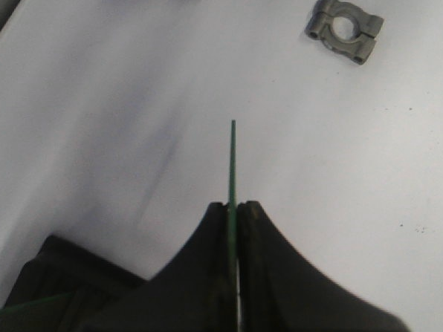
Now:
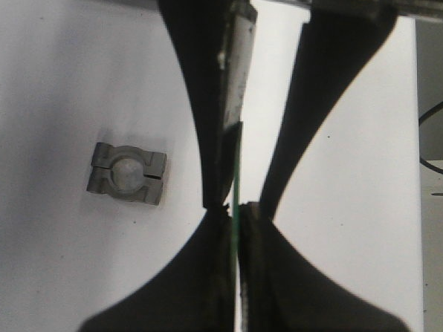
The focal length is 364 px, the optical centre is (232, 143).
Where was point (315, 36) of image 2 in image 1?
moved
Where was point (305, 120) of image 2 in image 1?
moved
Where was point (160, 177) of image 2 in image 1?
[374, 37]
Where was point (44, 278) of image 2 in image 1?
[255, 93]
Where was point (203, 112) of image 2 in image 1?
moved
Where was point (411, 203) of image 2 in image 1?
out of view
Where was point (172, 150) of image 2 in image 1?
[384, 22]
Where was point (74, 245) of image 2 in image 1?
[284, 75]
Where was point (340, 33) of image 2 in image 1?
out of view
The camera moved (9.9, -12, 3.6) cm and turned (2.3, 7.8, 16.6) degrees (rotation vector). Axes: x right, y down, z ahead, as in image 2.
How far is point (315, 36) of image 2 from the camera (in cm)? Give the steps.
Same point in image 1: it moved, so can't triangulate
Depth by eye ~ 9.3 cm
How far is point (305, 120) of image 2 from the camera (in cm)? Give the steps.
Same point in image 1: it moved, so can't triangulate
Depth by eye ~ 10.4 cm
